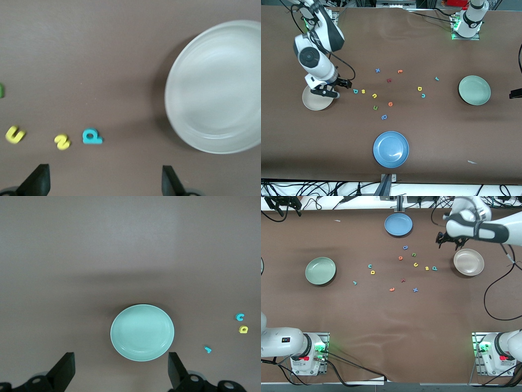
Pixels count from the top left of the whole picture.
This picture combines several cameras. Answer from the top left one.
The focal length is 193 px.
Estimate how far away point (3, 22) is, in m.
0.278
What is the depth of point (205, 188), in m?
0.350
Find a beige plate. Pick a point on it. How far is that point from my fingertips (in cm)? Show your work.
Where the fingertips would meet: at (107, 170), depth ≈ 16.4 cm
Beige plate: at (223, 86), depth ≈ 30.1 cm
Forward = object depth - fingertip depth = 30.1 - 16.4 = 13.7 cm
Right of the fingertips ≈ 17.3 cm
Down from the fingertips ≈ -8.1 cm
Straight-line distance = sqrt(forward^2 + right^2 + down^2) = sqrt(13.7^2 + 17.3^2 + (-8.1)^2) = 23.5 cm
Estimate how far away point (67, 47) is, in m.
0.289
